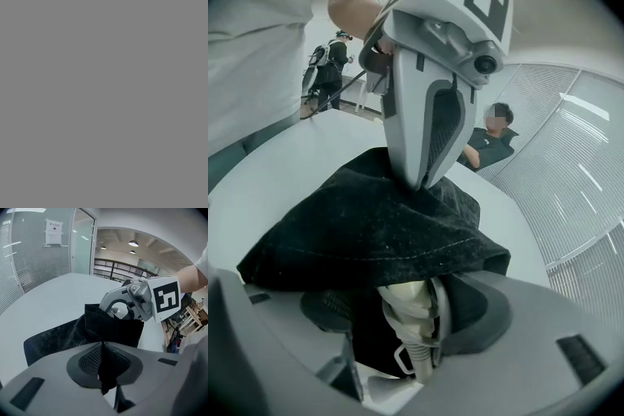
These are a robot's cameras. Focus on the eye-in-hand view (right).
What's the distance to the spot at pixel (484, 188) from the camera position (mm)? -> Maybe 454 mm.
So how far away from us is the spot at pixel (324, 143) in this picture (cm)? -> Roughly 18.2 cm.
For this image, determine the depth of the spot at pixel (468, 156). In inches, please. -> That's 32.6 in.
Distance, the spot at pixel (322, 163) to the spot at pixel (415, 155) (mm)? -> About 169 mm apart.
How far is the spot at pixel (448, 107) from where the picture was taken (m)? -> Its depth is about 0.086 m.
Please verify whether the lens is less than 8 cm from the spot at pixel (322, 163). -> No.
